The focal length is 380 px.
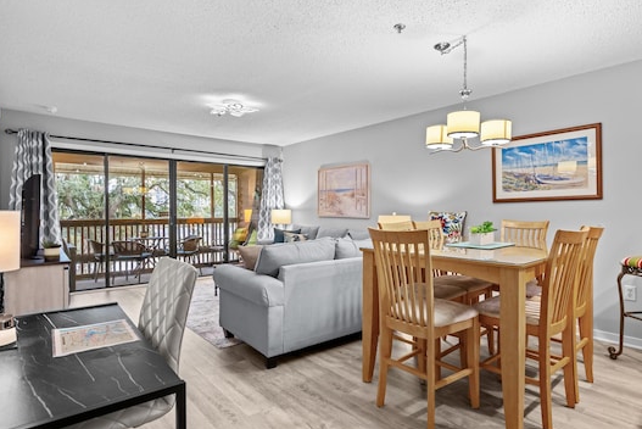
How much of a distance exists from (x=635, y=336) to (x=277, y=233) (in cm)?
472

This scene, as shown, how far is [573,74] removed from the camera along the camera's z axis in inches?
134

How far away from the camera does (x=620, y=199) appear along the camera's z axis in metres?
3.17

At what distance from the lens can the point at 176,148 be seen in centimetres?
634

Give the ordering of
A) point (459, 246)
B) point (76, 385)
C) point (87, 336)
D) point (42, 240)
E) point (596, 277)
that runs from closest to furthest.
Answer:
point (76, 385) → point (87, 336) → point (459, 246) → point (596, 277) → point (42, 240)

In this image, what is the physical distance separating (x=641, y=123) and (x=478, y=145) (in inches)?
58.7

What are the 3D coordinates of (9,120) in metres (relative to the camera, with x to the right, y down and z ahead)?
(-3.97, -1.21, 5.01)

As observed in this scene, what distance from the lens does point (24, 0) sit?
2.37m

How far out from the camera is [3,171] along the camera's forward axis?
5.03 meters

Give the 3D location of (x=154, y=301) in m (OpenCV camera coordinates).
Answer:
(-0.77, 0.40, 1.79)

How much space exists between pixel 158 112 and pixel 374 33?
11.2ft

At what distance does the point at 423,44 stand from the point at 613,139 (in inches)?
76.3

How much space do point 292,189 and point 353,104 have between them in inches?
123

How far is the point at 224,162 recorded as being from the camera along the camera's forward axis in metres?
6.94

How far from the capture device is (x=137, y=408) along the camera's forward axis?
1.36 meters

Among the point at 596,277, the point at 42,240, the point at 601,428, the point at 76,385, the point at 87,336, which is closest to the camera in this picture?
the point at 76,385

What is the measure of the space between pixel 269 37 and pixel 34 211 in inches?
141

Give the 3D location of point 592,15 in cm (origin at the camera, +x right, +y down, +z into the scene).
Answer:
(178, -131, 236)

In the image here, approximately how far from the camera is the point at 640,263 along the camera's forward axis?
8.51 ft

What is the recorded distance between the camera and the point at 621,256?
3166 mm

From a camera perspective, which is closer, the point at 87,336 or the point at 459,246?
the point at 87,336

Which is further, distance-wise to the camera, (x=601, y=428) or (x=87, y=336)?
(x=601, y=428)

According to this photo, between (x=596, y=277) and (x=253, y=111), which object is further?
(x=253, y=111)
